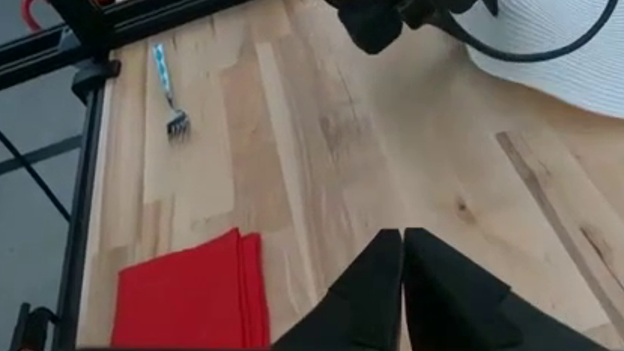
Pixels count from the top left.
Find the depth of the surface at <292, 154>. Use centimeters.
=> 43.5
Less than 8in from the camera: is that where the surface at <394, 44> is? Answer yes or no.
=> No
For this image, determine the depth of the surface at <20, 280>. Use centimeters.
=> 160.9
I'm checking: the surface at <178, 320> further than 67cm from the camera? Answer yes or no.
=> No
